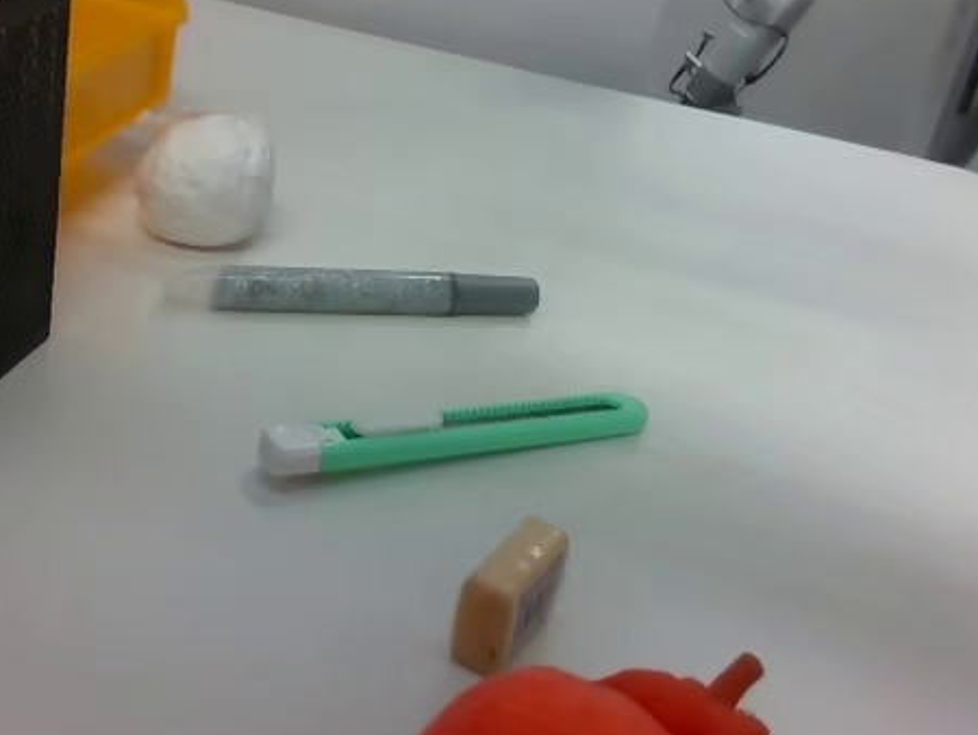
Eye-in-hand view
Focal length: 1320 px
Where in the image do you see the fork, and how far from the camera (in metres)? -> I can't answer that: there isn't a fork in the photo.
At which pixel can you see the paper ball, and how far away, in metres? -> (205, 177), 0.450 meters
